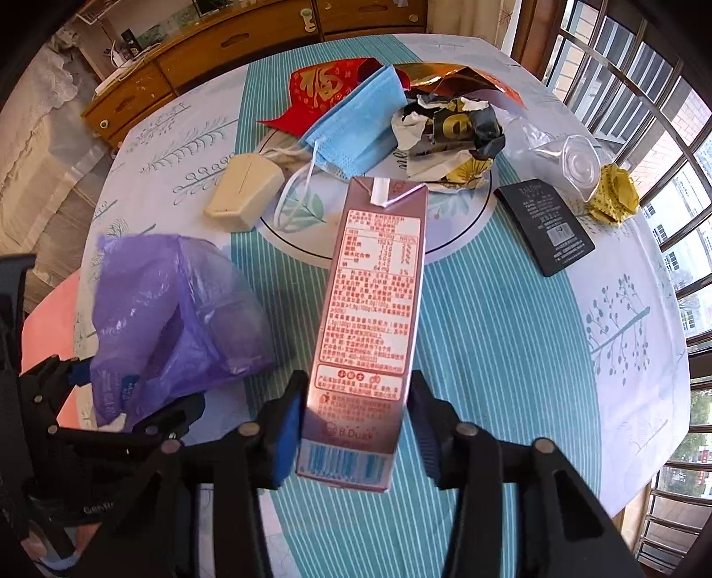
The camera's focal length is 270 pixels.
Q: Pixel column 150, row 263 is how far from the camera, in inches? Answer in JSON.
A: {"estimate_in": 4.4}
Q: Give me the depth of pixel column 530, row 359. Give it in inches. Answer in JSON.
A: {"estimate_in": 5.5}
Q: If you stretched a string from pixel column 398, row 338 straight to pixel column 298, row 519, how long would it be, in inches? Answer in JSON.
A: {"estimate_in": 5.2}
